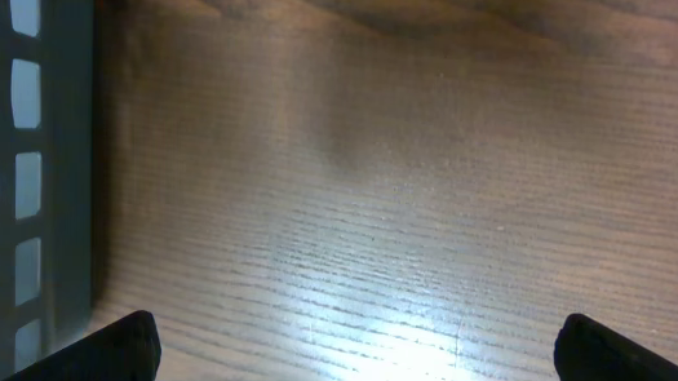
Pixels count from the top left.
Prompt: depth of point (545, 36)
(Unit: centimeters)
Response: I'd say 18.4 centimeters.

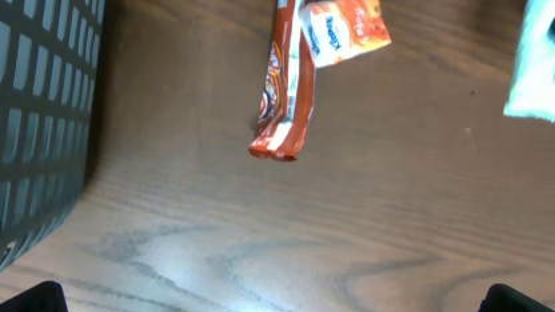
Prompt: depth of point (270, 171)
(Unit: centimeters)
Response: I'd say 40.8 centimeters.

